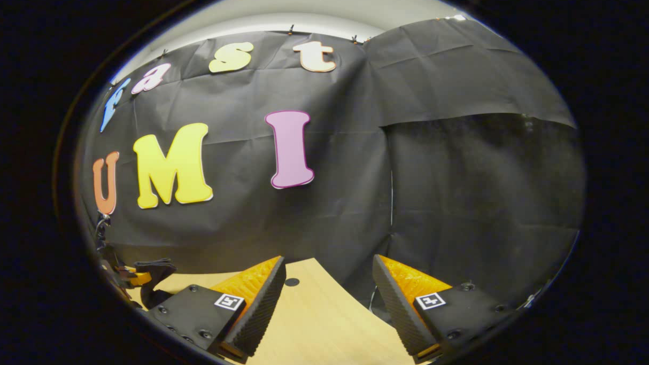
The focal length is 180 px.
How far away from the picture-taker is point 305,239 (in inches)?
28.06

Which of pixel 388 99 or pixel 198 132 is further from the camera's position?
pixel 388 99

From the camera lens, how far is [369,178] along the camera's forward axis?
777mm

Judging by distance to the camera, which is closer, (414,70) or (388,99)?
(414,70)

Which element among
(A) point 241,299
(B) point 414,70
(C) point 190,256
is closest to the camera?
(A) point 241,299

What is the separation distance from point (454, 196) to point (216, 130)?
3.121 feet

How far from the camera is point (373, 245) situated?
0.769 m

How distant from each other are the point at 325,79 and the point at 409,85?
1.292ft

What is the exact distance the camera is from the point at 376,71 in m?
0.725

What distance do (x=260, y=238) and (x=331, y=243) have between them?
0.324 metres

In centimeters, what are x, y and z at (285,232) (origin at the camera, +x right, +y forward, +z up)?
(-16.2, 66.9, -23.2)

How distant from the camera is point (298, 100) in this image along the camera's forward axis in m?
0.652

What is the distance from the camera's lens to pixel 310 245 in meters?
0.726

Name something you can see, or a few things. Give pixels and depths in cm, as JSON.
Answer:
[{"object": "wall", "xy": [468, 179], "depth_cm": 47.4}]

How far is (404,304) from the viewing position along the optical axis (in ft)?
0.197

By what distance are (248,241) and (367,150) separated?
685mm

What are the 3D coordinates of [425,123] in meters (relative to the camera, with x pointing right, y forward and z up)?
(0.430, 0.603, 0.291)

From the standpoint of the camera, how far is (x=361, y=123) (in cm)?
76.6
